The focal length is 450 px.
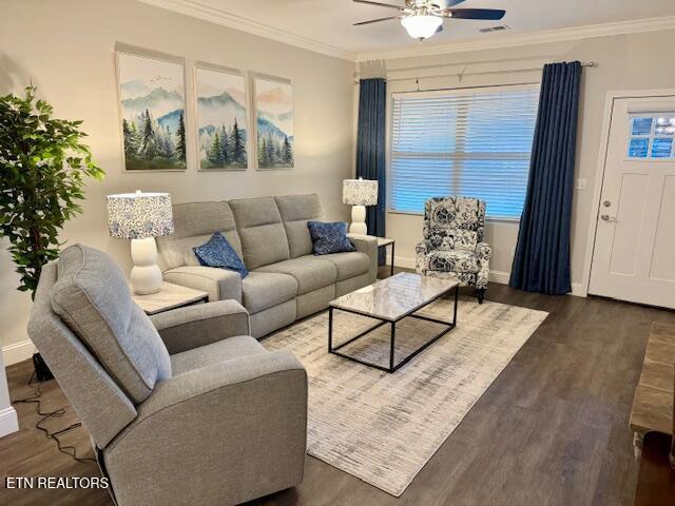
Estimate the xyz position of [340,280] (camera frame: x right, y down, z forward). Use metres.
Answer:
(0.02, 0.26, 4.29)

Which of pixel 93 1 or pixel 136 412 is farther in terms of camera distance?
pixel 93 1

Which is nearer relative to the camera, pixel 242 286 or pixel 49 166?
pixel 49 166

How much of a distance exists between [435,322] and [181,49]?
10.3 ft

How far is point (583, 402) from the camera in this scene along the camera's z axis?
9.00 ft

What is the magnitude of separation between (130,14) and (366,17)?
1.96 m

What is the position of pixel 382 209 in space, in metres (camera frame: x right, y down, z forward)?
(0.58, -0.57, 5.86)

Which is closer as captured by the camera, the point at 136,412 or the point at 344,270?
the point at 136,412

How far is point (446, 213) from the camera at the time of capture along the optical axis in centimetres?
502

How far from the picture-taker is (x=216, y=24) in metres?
4.02

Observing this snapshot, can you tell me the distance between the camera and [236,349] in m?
2.23

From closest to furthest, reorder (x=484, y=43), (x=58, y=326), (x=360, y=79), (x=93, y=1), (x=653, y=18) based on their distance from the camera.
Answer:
(x=58, y=326), (x=93, y=1), (x=653, y=18), (x=484, y=43), (x=360, y=79)

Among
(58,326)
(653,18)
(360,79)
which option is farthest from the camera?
(360,79)

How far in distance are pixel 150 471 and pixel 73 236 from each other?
86.8 inches

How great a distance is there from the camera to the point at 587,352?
11.3 ft

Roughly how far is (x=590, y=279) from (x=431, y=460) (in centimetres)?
344

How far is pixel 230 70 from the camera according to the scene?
13.7 ft

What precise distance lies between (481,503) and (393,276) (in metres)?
2.28

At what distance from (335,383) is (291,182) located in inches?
109

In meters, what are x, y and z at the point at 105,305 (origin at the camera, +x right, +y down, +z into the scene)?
(-0.77, 0.17, 1.50)

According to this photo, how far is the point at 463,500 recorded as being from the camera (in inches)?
76.4

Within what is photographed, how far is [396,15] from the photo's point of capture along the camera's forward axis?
3.91 meters

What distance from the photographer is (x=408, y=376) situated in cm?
300
